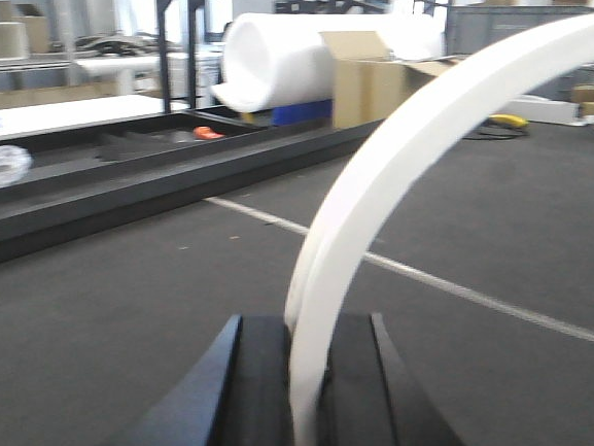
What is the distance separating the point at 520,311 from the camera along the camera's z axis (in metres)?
0.725

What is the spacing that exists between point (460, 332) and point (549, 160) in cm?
96.1

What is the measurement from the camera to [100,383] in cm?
59.2

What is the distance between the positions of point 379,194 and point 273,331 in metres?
0.039

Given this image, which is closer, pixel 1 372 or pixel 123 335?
pixel 1 372

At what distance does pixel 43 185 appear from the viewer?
3.595 feet

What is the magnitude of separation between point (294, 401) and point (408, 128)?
5.5 cm

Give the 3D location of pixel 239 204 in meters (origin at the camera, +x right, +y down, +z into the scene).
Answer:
(-0.126, -0.041, 1.119)

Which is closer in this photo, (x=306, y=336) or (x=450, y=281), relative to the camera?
(x=306, y=336)

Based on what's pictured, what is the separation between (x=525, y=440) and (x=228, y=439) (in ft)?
1.720

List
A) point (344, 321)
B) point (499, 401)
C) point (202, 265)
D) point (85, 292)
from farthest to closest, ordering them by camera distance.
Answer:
point (202, 265) > point (85, 292) > point (499, 401) > point (344, 321)

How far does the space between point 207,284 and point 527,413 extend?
1.517 ft

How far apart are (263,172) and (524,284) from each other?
26.29 inches

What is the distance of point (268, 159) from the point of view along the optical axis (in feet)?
3.977

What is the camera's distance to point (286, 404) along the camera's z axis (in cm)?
9.4

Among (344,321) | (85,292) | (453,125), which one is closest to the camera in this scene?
(453,125)

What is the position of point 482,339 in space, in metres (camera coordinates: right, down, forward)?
(0.238, 0.149, 0.666)

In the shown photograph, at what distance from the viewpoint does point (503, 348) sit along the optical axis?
64.9 cm

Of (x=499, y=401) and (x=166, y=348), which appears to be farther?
(x=166, y=348)

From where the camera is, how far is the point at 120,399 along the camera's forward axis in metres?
0.565

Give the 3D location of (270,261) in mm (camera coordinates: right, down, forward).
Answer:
(-45, 64, 863)

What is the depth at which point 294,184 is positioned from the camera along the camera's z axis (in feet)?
4.083

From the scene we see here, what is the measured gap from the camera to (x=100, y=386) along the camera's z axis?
0.588 m
